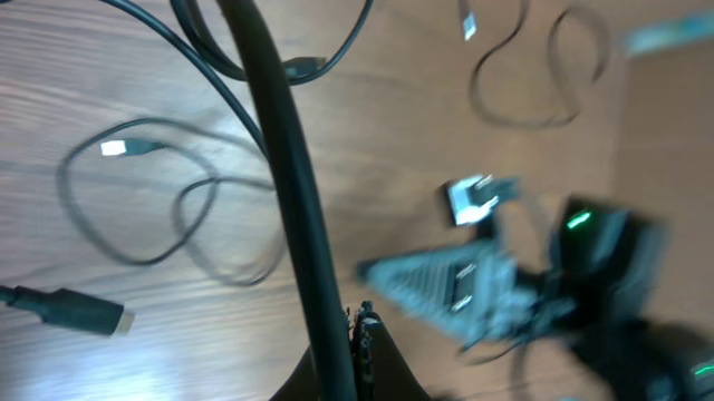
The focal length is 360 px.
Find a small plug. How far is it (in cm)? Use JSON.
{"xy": [70, 310], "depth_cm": 34.4}
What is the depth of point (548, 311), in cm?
28.3
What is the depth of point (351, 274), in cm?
50.5
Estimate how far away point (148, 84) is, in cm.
36.8
